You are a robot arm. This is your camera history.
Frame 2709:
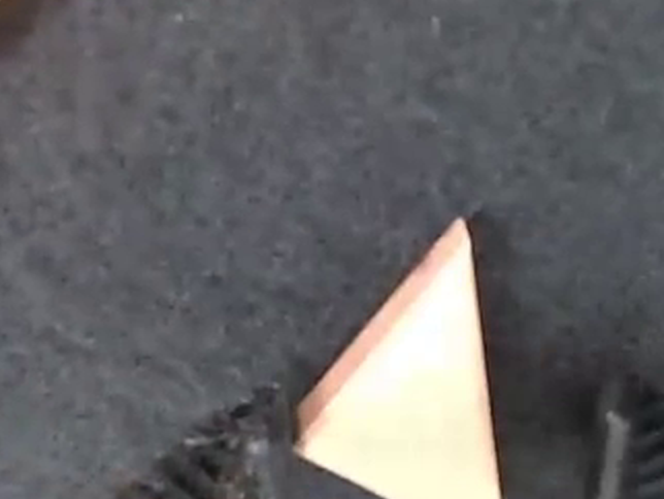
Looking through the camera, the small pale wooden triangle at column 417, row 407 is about 116 millimetres away.
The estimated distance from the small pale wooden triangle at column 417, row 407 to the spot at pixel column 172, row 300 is 33 millimetres.
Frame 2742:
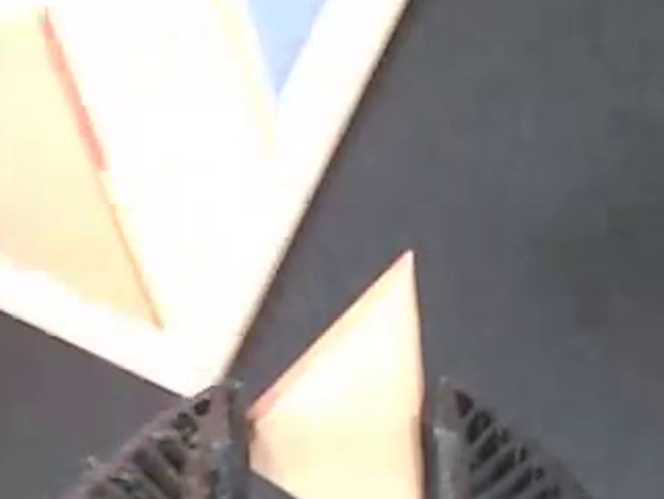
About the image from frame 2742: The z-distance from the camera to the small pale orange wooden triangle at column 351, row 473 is 123 millimetres.
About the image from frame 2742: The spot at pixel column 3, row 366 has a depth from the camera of 208 millimetres.
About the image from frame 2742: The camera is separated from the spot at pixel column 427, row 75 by 195 millimetres.
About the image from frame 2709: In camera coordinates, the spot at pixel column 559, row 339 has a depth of 116 millimetres.
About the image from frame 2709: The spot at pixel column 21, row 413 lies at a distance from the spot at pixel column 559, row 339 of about 71 millimetres.
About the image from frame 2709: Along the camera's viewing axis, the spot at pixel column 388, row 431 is 117 millimetres out.
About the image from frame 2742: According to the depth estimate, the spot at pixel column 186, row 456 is 109 millimetres from the camera.
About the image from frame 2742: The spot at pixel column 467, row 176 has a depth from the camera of 200 millimetres.
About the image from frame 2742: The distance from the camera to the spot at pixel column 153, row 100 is 192 millimetres.
